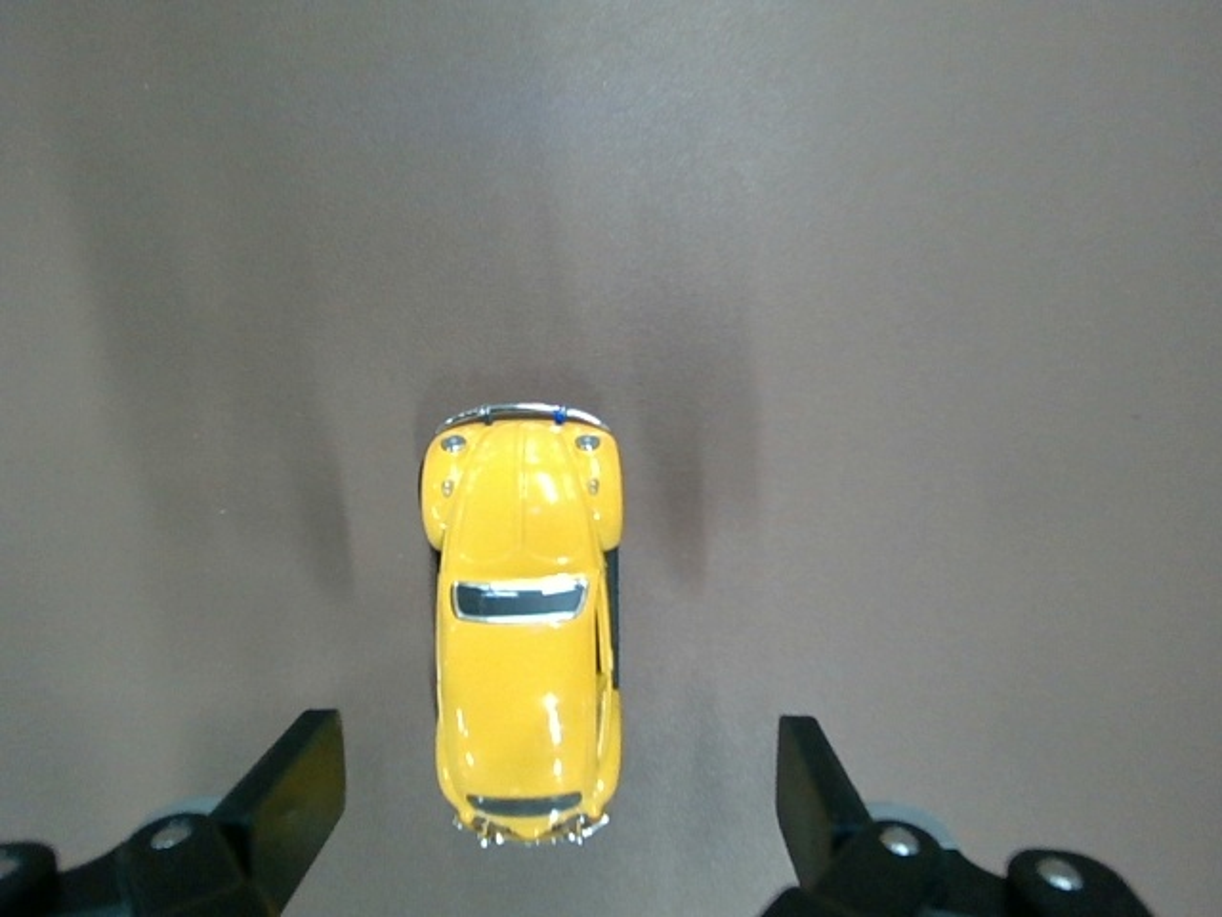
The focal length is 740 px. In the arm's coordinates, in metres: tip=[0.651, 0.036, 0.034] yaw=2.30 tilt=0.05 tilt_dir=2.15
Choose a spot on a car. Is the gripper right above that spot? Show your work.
Car: at (526, 652)
Where the gripper would land: (567, 724)
Error right in the image ≈ -0.008 m
Error up in the image ≈ 0.018 m
Image right, in the arm's axes = (cos(yaw), sin(yaw)) = (cos(2.30), sin(2.30)) = (-0.666, 0.746)
Image up, in the arm's axes = (-sin(yaw), cos(yaw)) = (-0.746, -0.666)
Move = error right * image right + error up * image up = -0.008 * (-0.666, 0.746) + 0.018 * (-0.746, -0.666) = (-0.008, -0.018) m
Target = tip + move = (0.651, 0.036) + (-0.008, -0.018) = (0.643, 0.018) m
Distance to move = sqrt((-0.008)^2 + (-0.018)^2) = 0.01970 m
Lined up (within 0.02 m)? 0.01970 < 0.02, so yes
